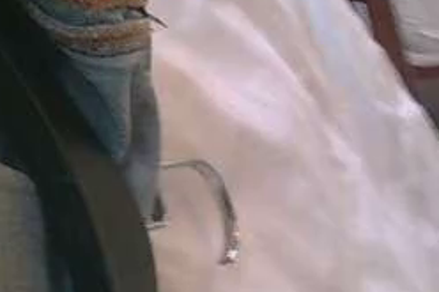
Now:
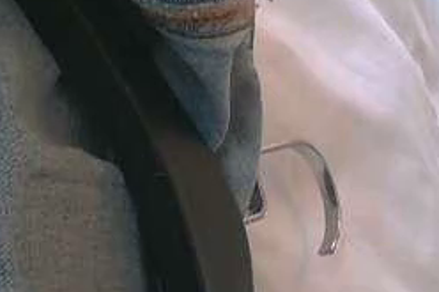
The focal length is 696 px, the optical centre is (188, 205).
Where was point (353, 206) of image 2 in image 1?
[252, 221]
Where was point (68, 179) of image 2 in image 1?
out of view
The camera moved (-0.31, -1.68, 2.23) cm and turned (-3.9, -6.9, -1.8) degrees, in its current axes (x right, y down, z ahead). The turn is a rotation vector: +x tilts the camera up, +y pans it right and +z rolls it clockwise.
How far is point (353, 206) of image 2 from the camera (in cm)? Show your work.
Match in image 1: (252, 221)
Lens distortion: small
With the camera's turn undone = (252, 221) rotated by (3.9, 6.9, 1.8) degrees = (338, 177)
Shift in y = 177 - 206 = -29 px
Pixels from centre = 177 - 205 = -28 px
Depth = (focal length · move down - pixels from centre · move ahead) / shift = (696 · (-1.68) - (-28) · 2.23) / (-29) = (-1169.28 - (-62.44)) / (-29) = -1106.84 / (-29) = 38.2 cm
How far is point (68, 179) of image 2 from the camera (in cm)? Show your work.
Match in image 1: out of view, so can't triangulate
Estimated depth ≈ 21.1 cm
